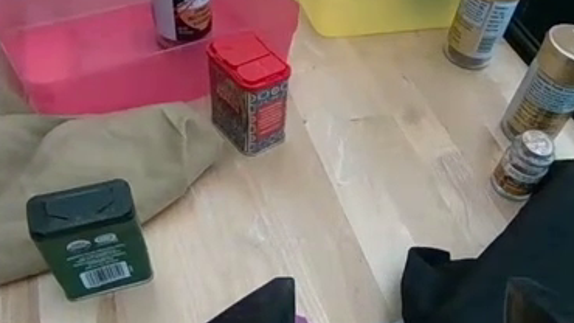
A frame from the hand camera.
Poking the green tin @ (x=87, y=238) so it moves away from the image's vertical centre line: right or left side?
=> Right
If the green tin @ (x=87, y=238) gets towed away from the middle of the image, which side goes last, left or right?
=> Right
